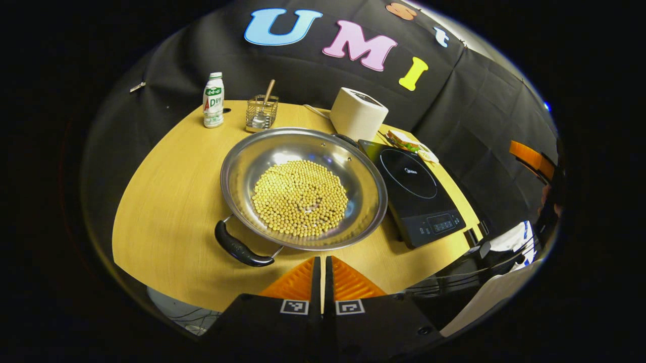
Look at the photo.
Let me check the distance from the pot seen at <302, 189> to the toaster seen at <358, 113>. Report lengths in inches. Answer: 12.7
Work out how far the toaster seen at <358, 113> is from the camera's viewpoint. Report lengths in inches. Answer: 17.1
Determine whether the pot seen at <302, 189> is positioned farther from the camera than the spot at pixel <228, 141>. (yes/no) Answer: No
